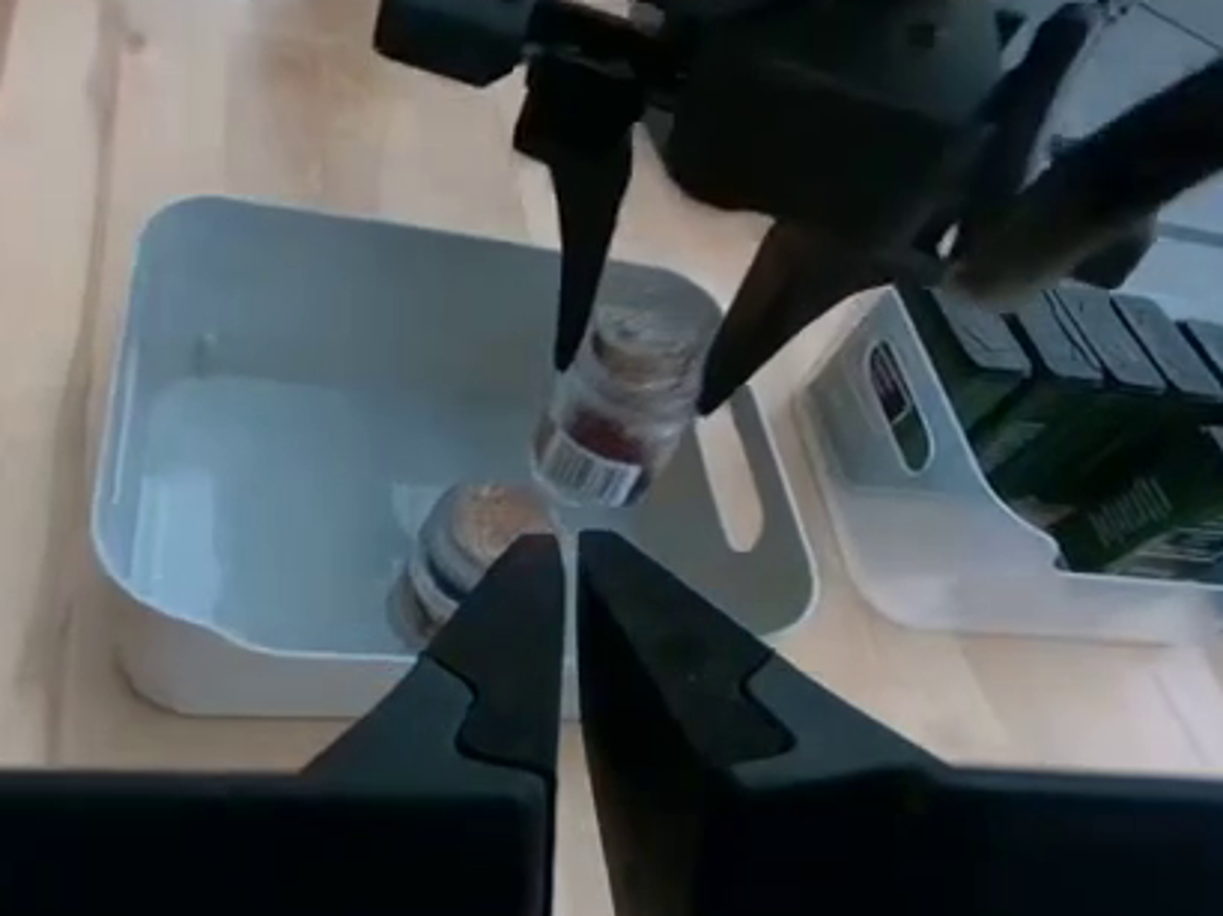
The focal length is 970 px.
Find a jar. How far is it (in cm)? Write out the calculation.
Position in the image: (621, 410)
Edge pixels: (583, 505), (658, 313)
Span in the image = sqrt((658 - 583)**2 + (505 - 313)**2) = 206 px
Actual span ~ 6.3 cm
Distance = focal length * actual span / span in the image = 970 * 6.3 / 206 = 29.7 cm
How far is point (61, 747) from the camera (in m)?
0.26
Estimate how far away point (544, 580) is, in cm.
8.9
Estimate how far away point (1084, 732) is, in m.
0.37
